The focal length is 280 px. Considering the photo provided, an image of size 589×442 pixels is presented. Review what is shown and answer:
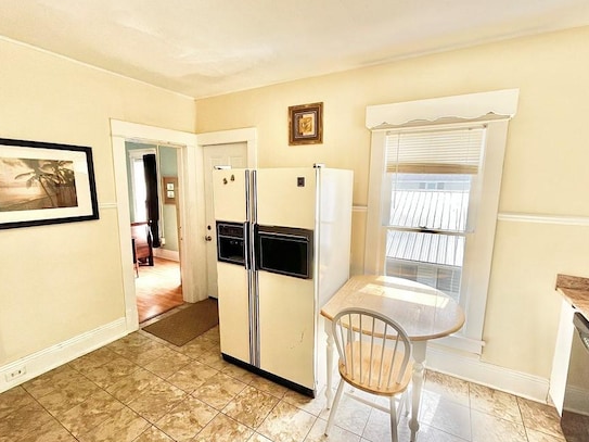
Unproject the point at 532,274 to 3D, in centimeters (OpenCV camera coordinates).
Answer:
(171, 39, 200)

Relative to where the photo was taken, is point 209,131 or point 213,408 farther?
point 209,131

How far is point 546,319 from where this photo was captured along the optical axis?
78.4 inches

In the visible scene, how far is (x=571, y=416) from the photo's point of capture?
158cm

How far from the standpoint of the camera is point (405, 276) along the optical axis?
246cm

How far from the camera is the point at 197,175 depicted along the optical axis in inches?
139

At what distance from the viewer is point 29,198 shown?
7.15 feet

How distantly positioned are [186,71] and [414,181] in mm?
2267

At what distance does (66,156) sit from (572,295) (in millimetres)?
3882

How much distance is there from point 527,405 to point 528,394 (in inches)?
4.0

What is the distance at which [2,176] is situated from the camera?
2039 millimetres

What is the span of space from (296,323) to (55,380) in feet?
6.66

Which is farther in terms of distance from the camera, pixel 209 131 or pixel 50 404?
pixel 209 131

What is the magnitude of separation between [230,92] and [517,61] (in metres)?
2.59

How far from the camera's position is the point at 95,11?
1698mm

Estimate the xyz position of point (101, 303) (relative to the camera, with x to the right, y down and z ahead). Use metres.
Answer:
(-1.89, 0.81, 2.72)

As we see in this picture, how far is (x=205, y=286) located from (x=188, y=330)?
2.74 feet

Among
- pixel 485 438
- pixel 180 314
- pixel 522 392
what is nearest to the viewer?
pixel 485 438

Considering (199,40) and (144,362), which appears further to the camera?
(144,362)

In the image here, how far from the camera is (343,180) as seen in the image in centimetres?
222

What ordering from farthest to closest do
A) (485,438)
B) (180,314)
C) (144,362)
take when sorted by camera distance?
(180,314)
(144,362)
(485,438)

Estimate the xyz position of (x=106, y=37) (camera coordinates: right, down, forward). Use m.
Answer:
(-1.33, -1.29, 2.00)

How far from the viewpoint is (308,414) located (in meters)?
1.93
